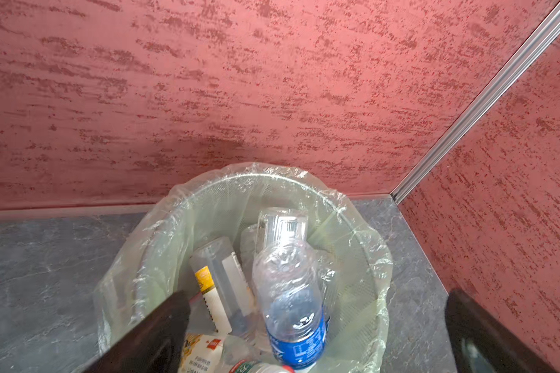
**Question:** If the screen darkens row by row starting at the top, which of the blue label at column 300, row 354 or the bottle at column 285, row 275 goes dark first?
**Answer:** the bottle

**Question:** In a left-right flipped copy of this picture, which side would the blue label at column 300, row 354 be on relative to the yellow label at column 202, row 275, right or left?
**Answer:** left

